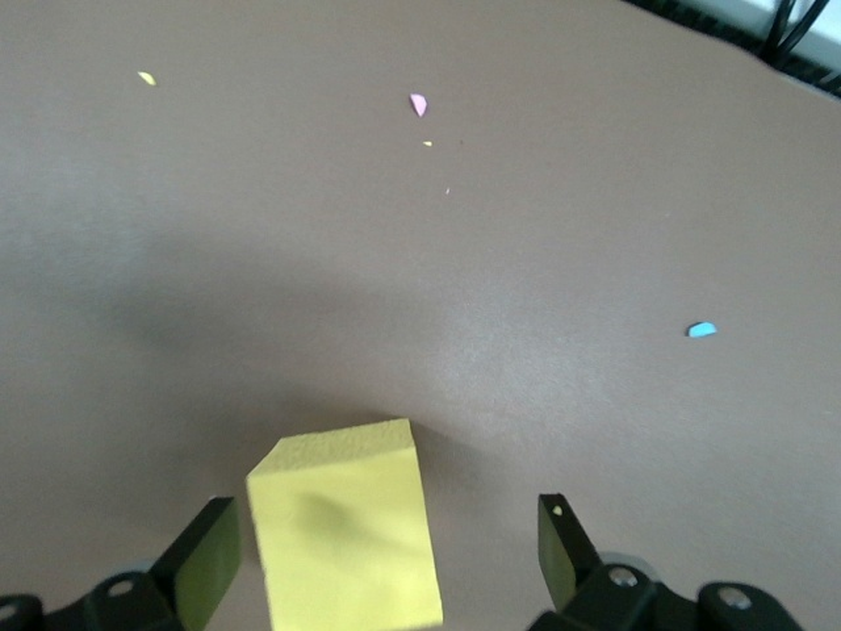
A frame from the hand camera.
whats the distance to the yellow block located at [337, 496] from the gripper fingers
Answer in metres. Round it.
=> around 0.02 m
